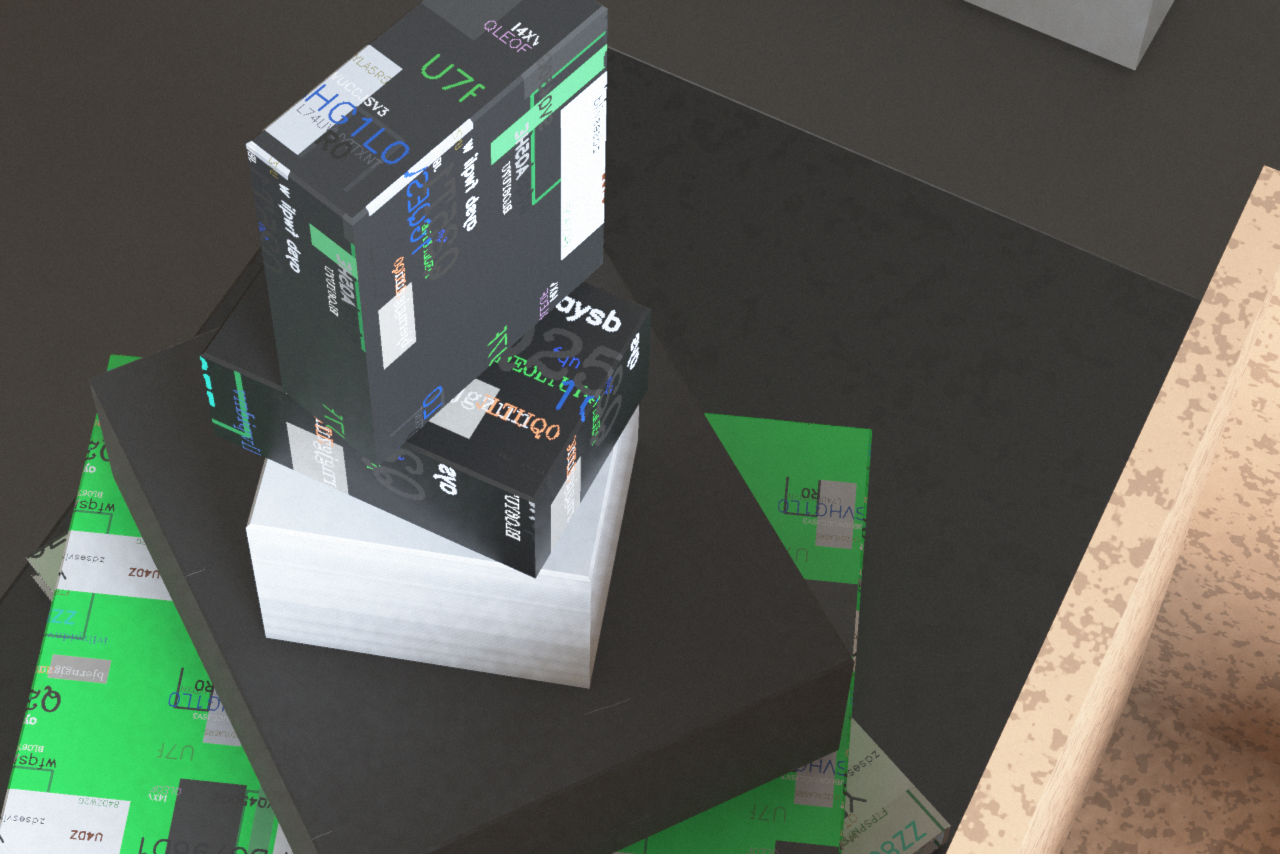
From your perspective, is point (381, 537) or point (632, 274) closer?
point (381, 537)

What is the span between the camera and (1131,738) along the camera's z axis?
2.576 feet

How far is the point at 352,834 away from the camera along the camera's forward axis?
67.1 centimetres

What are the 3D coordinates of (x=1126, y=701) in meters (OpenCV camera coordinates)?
(0.130, 0.073, 0.788)

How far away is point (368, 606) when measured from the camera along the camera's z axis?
67.4cm

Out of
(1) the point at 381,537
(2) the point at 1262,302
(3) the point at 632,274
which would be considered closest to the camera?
(2) the point at 1262,302

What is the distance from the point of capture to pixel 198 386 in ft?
2.408

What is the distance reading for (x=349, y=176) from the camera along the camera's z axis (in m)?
0.552

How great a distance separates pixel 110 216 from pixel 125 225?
13 mm

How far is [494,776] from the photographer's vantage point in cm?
67.9

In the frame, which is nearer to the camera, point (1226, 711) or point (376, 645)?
point (376, 645)

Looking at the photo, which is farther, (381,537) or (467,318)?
(381,537)

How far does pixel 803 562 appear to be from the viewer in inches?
30.23

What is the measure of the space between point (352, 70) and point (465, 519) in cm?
11.6

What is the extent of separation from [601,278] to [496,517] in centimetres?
13.7

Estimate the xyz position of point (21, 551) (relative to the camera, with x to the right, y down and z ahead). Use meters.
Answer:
(-0.388, 0.078, 1.855)

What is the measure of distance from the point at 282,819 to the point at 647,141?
26.8 centimetres

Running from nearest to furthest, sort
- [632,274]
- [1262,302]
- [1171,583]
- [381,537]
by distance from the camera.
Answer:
[1262,302], [381,537], [1171,583], [632,274]

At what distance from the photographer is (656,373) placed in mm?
739

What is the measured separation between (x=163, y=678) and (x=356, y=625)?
0.085 meters

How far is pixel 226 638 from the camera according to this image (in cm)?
69.7

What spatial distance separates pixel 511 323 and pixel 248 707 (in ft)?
0.403

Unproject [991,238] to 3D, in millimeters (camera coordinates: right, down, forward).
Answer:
(104, -56, 874)
